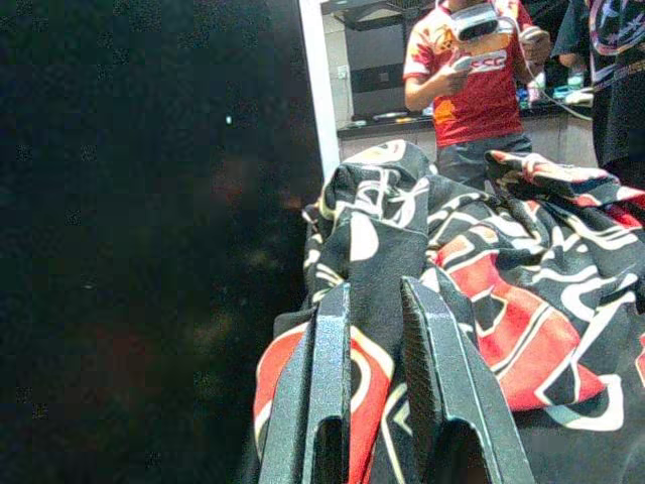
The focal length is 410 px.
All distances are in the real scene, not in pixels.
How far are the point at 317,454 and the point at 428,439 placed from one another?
0.069 ft

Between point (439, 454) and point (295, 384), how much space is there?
2.9cm

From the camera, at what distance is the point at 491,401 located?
0.235 feet

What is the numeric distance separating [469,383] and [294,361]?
3.3 centimetres

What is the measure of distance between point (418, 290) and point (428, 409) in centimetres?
3.4

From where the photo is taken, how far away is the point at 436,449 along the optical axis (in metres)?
0.07

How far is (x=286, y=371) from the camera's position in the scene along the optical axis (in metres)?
0.08

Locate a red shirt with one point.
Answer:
[469,71]

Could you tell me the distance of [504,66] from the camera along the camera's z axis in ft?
3.62

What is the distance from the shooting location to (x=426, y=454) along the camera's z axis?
0.256ft

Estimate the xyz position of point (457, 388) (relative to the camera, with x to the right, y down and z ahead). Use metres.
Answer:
(0.023, 0.026, 0.072)

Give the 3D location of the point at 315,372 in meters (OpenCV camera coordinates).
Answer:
(-0.002, 0.025, 0.078)

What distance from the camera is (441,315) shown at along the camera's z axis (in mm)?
92

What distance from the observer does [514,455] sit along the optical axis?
6.4 centimetres

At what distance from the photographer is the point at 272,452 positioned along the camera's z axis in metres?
0.07
